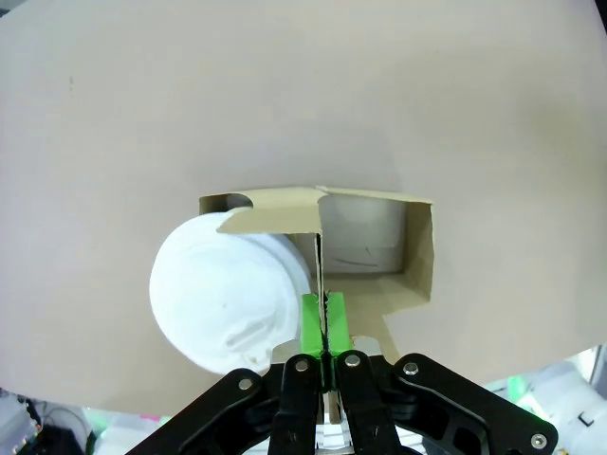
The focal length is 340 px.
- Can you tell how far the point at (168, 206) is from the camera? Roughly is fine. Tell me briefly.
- It's 34 cm away.
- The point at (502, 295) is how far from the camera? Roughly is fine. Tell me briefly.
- Close to 35 cm.
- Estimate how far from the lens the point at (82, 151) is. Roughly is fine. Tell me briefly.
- About 33 cm from the camera.
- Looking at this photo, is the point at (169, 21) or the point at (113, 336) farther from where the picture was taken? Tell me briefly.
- The point at (113, 336).
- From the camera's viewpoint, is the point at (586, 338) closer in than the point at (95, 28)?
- no
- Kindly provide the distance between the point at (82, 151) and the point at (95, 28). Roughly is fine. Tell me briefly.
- That's roughly 15 cm.
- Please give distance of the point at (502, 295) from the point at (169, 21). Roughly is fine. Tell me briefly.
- Around 49 cm.
